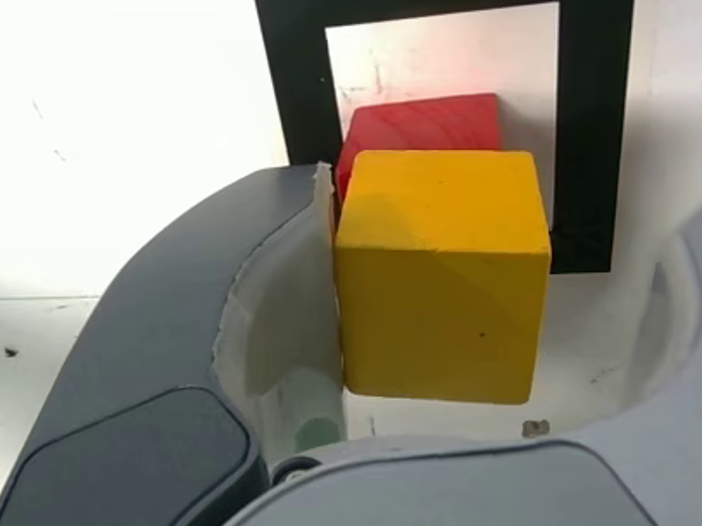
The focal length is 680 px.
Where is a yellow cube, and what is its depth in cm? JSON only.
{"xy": [444, 237], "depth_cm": 12.1}
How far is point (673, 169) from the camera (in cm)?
19.2
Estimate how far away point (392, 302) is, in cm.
12.4
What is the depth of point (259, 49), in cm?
19.0
